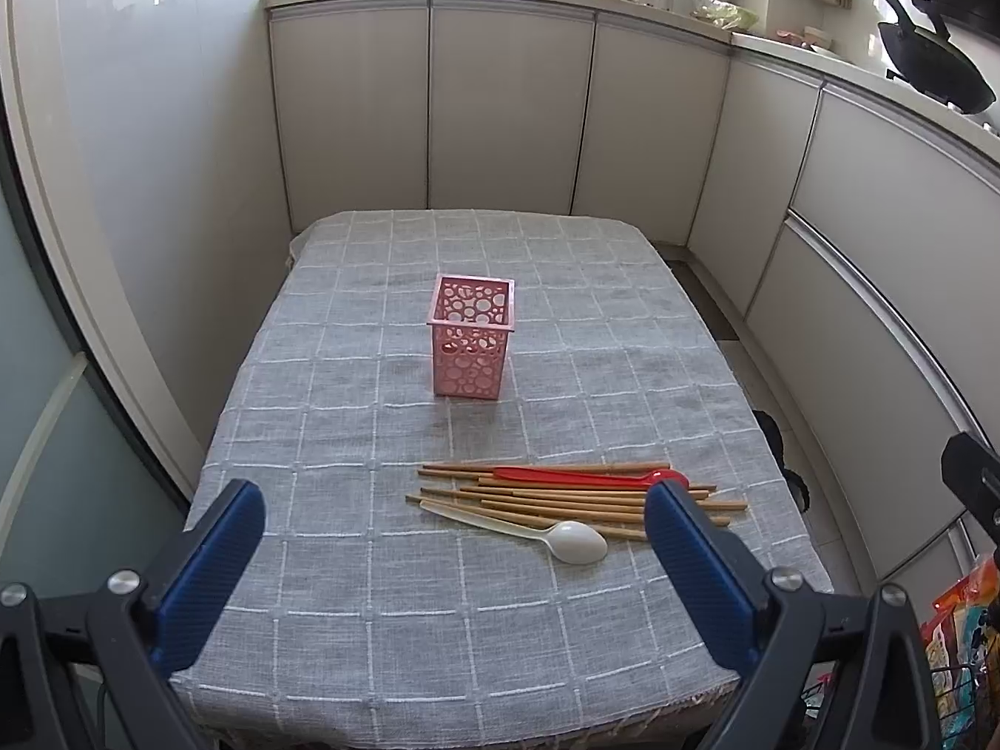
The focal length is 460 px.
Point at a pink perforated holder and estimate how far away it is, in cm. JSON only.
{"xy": [472, 347], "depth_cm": 41.7}
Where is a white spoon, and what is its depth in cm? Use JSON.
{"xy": [548, 535], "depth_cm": 34.7}
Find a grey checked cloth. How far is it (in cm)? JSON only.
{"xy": [400, 600], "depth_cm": 30.9}
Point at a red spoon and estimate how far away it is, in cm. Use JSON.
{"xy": [592, 479], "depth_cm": 39.0}
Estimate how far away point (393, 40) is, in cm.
88.4
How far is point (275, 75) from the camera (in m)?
0.920
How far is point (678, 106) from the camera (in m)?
0.972
